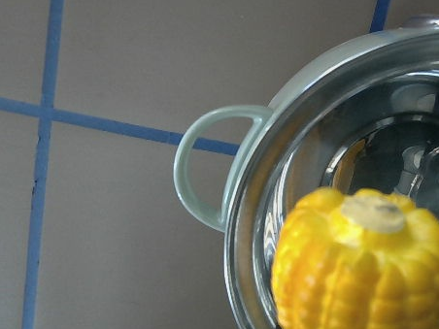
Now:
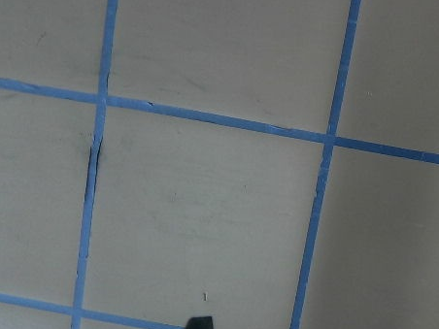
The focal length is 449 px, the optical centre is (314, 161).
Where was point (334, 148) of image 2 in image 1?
[53, 123]
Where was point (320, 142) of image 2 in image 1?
[35, 116]
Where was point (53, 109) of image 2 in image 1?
out of view
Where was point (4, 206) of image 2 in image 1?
out of view
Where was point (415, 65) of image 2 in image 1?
[150, 15]
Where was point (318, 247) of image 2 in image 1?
[47, 249]
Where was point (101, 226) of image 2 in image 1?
out of view
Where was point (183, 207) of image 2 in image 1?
out of view
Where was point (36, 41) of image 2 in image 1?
out of view
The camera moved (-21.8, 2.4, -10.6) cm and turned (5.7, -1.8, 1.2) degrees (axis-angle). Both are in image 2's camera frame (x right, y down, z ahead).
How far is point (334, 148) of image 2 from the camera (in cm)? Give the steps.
In image 1: (53, 123)
Lens distortion: small
Corrected for the turn = (53, 123) rotated by (-5.7, 1.8, -1.2) degrees = (72, 173)
Disparity in x = 72 − 334 = -262 px
Pixels from centre = 72 − 314 = -242 px
Depth = (focal length × move right − pixels from centre × move ahead) ÷ disparity = (449 × (-21.8) − (-242) × (-10.6)) ÷ (-262) = (-9788.2 − 2565.2) ÷ (-262) = -12353.4 ÷ (-262) = 47.2 cm
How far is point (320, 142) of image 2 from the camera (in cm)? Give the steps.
In image 1: (35, 116)
Lens distortion: small
Corrected for the turn = (35, 116) rotated by (-5.7, 1.8, -1.2) degrees = (55, 167)
Disparity in x = 55 − 320 = -265 px
Pixels from centre = 55 − 314 = -259 px
Depth = (focal length × move right − pixels from centre × move ahead) ÷ disparity = (449 × (-21.8) − (-259) × (-10.6)) ÷ (-265) = (-9788.2 − 2745.4) ÷ (-265) = -12533.6 ÷ (-265) = 47.3 cm
